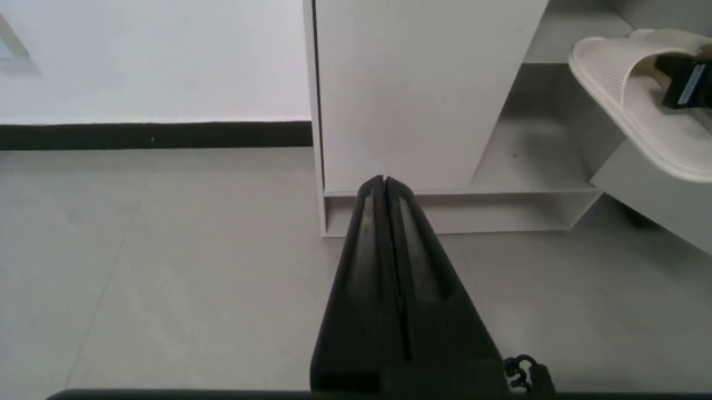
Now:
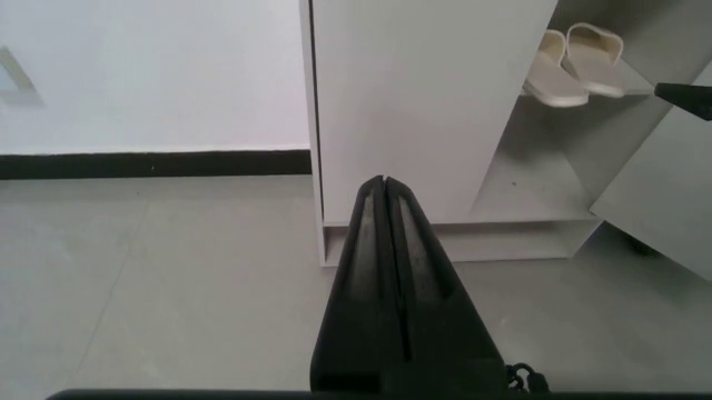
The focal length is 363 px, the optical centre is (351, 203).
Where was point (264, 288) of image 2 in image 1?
[265, 258]
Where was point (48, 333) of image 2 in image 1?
[55, 301]
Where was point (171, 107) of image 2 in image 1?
[170, 76]
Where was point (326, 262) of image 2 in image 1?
[327, 233]
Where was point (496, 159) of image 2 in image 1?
[496, 133]
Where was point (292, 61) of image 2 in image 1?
[291, 29]
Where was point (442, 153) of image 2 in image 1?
[443, 123]
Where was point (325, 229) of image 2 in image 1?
[326, 199]
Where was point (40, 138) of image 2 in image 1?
[37, 108]
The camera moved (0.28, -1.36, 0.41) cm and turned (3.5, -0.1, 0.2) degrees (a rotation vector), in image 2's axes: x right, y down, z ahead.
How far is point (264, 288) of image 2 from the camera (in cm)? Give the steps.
Same point in image 1: (265, 258)
Lens distortion: small
Corrected for the turn = (265, 258) rotated by (-3.5, 0.1, -0.2) degrees = (265, 281)
Shift in y = 281 - 288 = -7 px, too small to triangulate
Depth ~ 73.4 cm
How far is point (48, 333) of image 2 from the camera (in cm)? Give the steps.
Same point in image 1: (55, 301)
Lens distortion: small
Corrected for the turn = (55, 301) rotated by (-3.5, 0.1, -0.2) degrees = (51, 326)
Shift in y = 326 - 333 = -7 px, too small to triangulate
Depth ~ 66.4 cm
